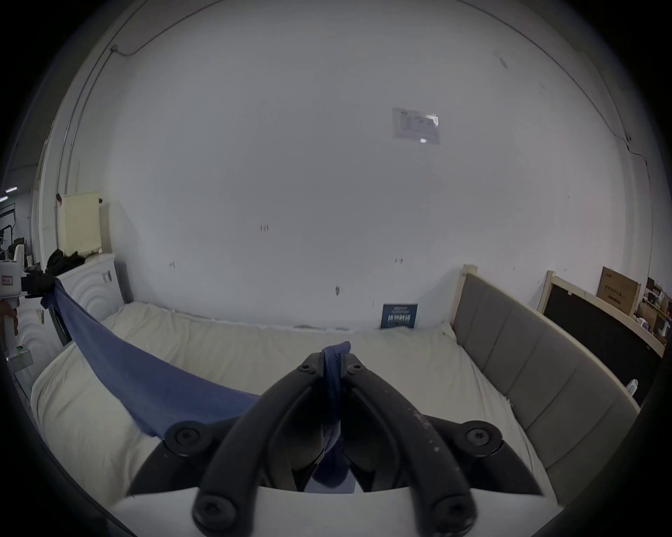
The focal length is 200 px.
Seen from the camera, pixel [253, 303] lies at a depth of 949 mm.
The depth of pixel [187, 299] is 967 mm.
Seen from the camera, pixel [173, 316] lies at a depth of 833 mm.
